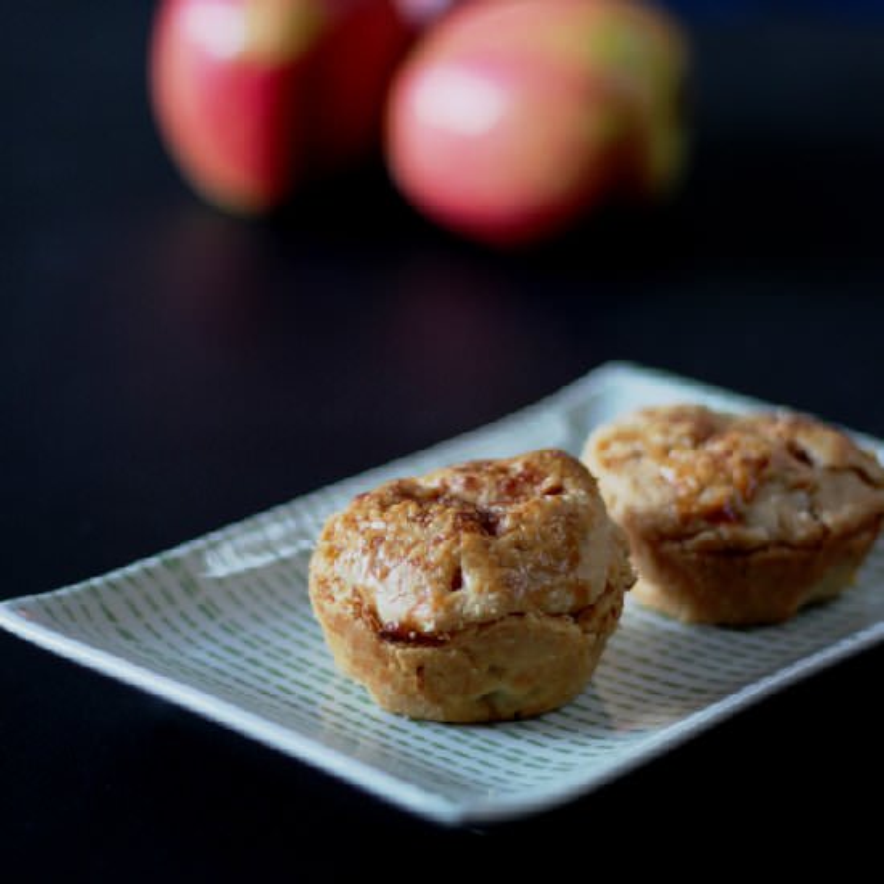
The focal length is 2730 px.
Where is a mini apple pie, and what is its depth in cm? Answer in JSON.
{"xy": [471, 589], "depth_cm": 56.0}
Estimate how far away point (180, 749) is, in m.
0.56
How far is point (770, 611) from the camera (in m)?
0.62
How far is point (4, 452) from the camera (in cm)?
73.2
